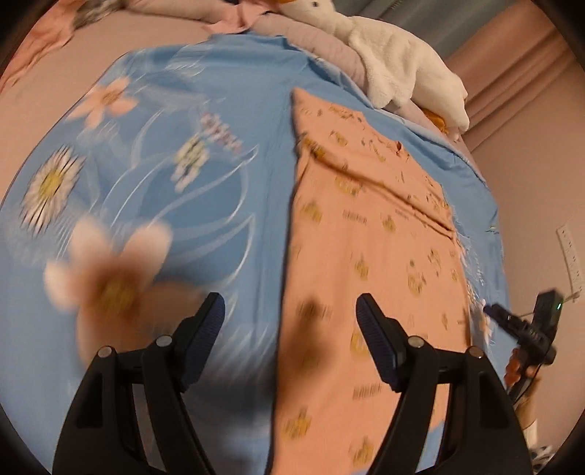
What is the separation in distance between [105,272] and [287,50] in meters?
0.46

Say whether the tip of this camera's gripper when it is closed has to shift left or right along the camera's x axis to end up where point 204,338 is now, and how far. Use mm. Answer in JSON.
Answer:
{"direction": "left", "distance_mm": 37}

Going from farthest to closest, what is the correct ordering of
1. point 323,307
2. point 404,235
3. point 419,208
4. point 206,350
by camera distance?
point 419,208, point 404,235, point 323,307, point 206,350

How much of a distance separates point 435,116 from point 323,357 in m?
0.74

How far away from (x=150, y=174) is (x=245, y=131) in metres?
0.11

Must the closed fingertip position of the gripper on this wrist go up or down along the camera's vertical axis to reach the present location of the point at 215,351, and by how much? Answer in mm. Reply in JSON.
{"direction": "down", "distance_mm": 35}

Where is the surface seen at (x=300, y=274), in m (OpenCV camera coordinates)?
(0.006, 0.027, 0.169)

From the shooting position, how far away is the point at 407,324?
0.685 ft

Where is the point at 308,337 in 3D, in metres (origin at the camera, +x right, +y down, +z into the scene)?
(0.011, 0.071, 0.151)

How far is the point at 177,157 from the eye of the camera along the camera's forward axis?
0.16 meters

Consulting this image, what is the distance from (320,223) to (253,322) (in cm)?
10.5

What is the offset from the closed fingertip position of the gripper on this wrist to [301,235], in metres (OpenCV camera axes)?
(0.007, -0.037, 0.052)

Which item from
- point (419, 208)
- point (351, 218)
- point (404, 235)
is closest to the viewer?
point (351, 218)

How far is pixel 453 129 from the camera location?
0.55 metres

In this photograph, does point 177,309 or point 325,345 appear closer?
point 177,309

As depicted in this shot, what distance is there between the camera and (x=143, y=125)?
15.4 centimetres

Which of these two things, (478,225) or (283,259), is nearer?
(283,259)

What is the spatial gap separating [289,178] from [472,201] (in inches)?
27.38

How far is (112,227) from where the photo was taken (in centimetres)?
11.5

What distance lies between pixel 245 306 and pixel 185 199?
0.292 ft

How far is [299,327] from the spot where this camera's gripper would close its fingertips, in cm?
3.5

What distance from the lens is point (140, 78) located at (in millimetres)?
165

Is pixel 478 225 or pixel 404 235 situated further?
pixel 478 225

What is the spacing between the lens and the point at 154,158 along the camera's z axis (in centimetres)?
15.0

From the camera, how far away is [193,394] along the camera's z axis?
0.329 ft

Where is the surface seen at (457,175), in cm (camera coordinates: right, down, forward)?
(50.0, -19.3, 52.8)

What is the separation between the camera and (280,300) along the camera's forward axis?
0.15 meters
